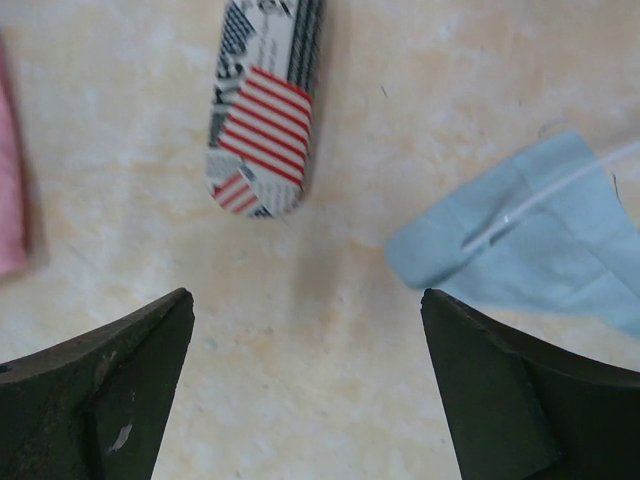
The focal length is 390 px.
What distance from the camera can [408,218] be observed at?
0.249 m

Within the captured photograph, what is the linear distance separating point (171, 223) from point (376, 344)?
16.4 cm

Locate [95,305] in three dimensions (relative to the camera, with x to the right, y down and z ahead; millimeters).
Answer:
(-166, 46, 287)

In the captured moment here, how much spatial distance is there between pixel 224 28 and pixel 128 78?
99 millimetres

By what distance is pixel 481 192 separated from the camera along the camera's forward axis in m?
0.240

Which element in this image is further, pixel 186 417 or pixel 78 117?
pixel 78 117

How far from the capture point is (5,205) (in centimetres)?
28.3

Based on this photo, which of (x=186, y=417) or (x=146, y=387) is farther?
(x=186, y=417)

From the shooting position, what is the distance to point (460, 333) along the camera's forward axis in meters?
0.113

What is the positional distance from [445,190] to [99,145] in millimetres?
250

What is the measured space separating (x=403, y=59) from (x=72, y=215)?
0.262 m

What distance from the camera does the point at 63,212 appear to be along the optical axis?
293 mm

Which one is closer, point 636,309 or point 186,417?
point 636,309

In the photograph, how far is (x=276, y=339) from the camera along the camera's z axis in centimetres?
26.2

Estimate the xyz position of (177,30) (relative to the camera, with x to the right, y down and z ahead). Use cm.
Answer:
(-10.3, -15.4, 28.0)

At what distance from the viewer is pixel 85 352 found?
0.279 ft

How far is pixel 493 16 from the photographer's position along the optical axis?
0.795ft
